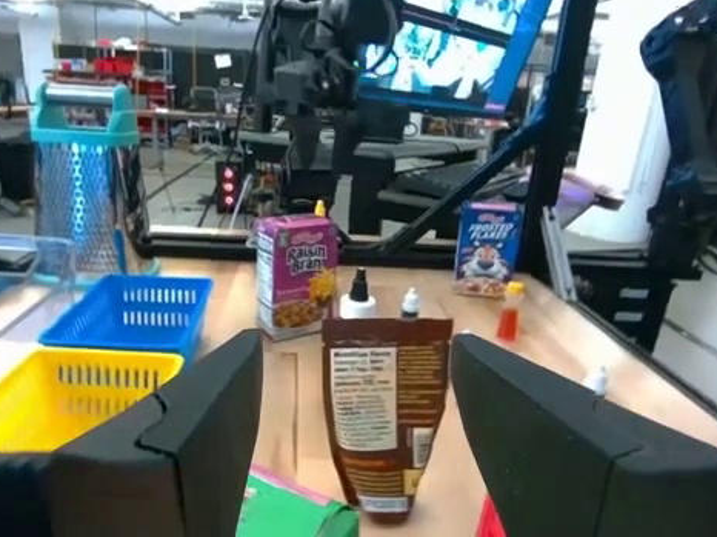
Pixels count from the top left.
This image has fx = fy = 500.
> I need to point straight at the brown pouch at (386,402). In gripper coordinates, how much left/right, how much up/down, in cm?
Right: 3.3 cm, down: 12.3 cm.
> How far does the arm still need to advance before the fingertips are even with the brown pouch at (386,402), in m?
0.155 m.
